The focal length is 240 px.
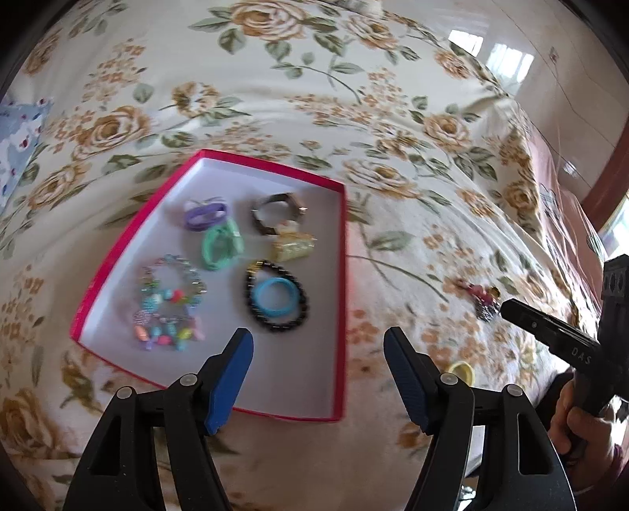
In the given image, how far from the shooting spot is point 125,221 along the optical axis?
20.7cm

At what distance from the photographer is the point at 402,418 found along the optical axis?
165 mm

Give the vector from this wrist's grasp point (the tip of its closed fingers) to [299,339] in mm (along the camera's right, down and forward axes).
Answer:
(-16, 24, 64)

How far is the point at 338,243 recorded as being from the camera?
0.889ft

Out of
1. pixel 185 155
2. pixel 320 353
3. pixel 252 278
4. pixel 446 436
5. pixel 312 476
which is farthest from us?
pixel 185 155

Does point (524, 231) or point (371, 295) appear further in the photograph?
point (524, 231)

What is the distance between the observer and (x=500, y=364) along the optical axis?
8.21 inches

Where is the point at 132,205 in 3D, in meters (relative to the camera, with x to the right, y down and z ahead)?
(-0.226, -0.077, 0.222)

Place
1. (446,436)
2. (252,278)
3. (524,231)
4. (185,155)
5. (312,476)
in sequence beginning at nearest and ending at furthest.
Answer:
(446,436) → (312,476) → (252,278) → (185,155) → (524,231)

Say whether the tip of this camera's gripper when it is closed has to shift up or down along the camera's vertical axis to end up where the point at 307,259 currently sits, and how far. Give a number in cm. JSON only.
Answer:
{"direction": "up", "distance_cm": 4.4}

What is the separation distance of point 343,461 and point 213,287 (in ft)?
0.59

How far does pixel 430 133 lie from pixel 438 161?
105 mm

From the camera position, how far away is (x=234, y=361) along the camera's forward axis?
0.09m

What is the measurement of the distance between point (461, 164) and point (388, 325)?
0.63m

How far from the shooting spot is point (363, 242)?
0.956 feet

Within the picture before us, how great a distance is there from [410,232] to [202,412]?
325 mm

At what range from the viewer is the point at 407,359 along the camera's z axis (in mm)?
86

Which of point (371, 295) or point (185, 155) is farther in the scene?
point (185, 155)

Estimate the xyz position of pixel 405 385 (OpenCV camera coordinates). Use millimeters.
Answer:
(34, 46, 83)

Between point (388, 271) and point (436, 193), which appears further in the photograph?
point (436, 193)

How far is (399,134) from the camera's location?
1.757 ft

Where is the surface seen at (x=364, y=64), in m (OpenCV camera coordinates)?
(0.111, -0.495, 0.423)

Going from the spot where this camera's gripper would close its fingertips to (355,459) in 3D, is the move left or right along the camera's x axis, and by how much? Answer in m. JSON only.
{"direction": "right", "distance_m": 0.029}

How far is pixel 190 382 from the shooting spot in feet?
0.23

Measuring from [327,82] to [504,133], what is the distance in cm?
61.5

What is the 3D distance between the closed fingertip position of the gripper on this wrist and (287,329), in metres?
0.07

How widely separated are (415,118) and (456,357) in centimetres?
61.2
